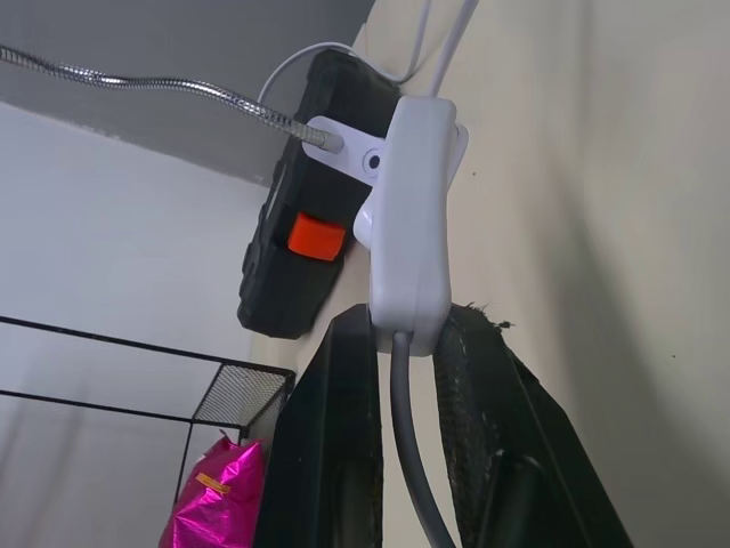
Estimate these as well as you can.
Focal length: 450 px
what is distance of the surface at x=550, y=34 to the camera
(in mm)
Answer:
Close to 197 mm.
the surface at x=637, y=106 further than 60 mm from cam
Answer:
yes
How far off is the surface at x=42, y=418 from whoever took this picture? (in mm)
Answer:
539 mm from the camera.
